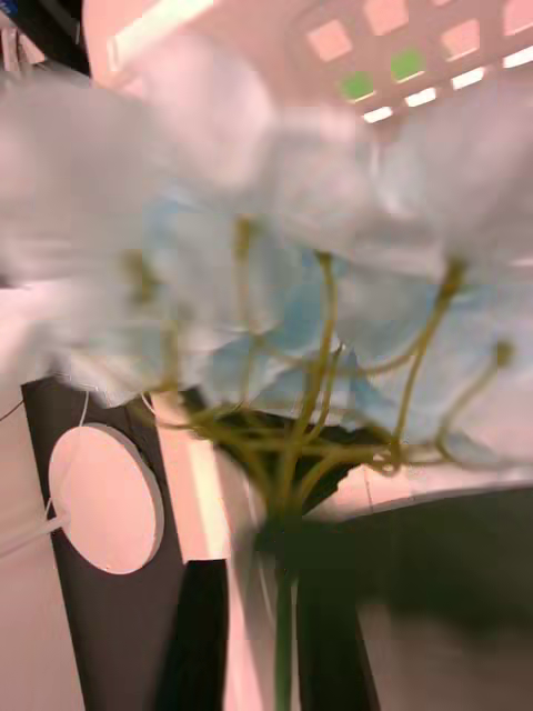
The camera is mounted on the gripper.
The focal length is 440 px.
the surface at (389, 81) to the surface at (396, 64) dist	0.4 inches.
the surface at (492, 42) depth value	8.1 inches.
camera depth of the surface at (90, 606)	20.2 inches.
